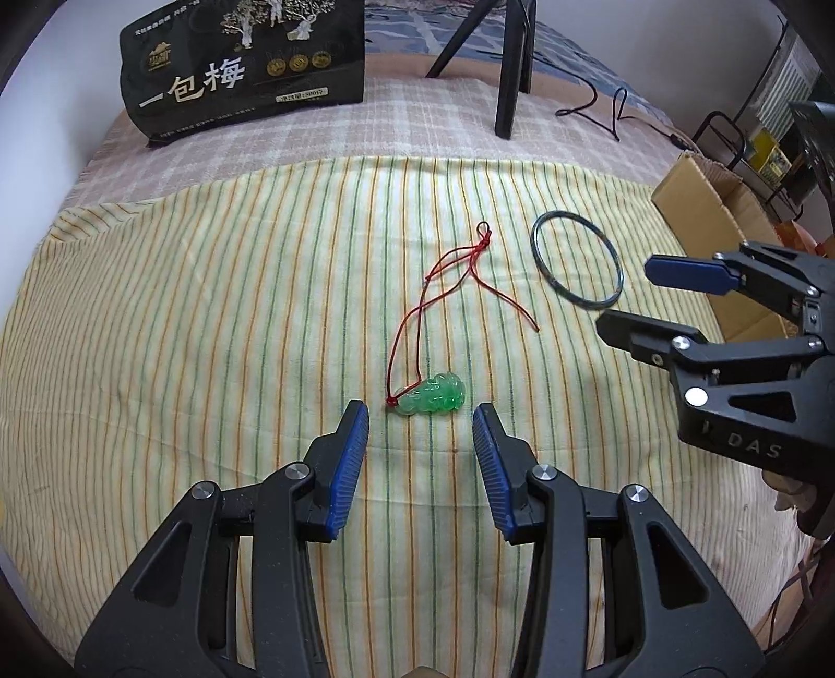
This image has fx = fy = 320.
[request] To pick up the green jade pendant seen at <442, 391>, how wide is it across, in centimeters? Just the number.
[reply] 1.4
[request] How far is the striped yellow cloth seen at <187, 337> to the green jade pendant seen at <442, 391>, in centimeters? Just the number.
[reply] 12.8
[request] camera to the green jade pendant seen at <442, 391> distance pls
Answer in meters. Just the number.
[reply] 0.135
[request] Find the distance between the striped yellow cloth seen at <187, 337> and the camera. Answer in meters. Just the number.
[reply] 0.131
